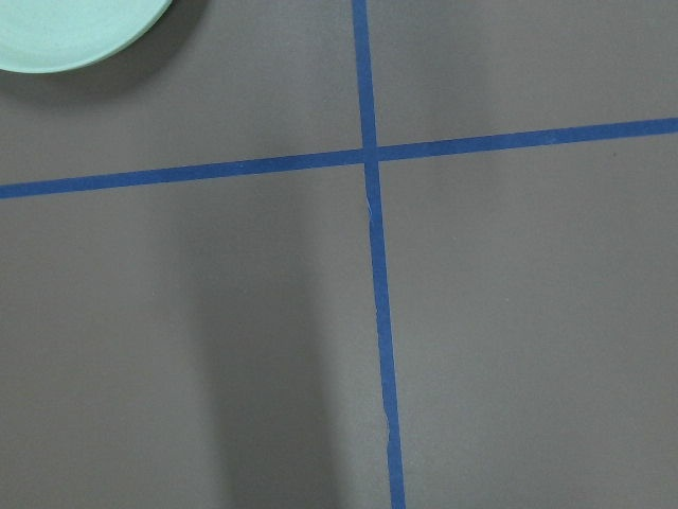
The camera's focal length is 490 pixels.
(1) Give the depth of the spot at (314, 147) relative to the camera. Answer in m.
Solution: 0.347
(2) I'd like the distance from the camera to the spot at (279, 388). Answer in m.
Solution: 0.359
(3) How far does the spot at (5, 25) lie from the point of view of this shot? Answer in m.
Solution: 0.347
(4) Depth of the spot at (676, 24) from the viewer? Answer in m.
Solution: 0.324
